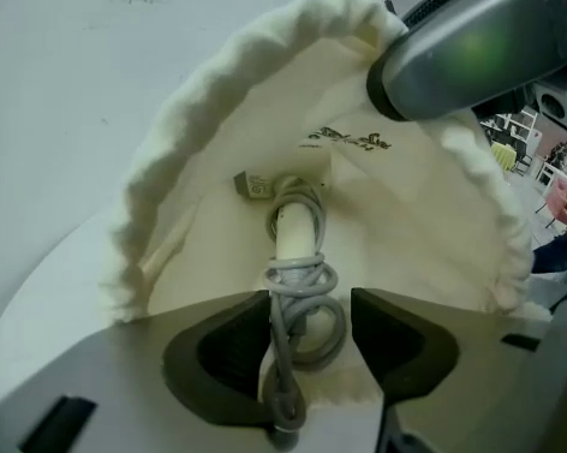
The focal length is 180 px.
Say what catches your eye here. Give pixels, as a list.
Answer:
- grey cord [302,288]
- bag [421,198]

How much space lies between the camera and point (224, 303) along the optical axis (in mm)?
80

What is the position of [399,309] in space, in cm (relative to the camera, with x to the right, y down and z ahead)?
(4.4, 3.4, 6.0)

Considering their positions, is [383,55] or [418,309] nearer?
[383,55]

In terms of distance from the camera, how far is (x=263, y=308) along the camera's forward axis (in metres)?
0.09

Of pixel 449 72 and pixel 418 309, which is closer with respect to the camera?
pixel 449 72

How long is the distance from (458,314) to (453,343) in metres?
0.02

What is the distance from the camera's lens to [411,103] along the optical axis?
35 millimetres

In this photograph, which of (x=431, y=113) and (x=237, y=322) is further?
(x=237, y=322)

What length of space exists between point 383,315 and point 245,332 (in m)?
0.06

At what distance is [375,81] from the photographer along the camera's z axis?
3.8 cm

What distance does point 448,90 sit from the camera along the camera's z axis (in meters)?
0.03

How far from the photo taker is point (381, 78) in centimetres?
3.6

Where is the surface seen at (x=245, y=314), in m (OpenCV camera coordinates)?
(-0.016, 0.037, 0.074)

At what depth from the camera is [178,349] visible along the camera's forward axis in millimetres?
46

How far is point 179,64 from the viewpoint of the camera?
0.786ft
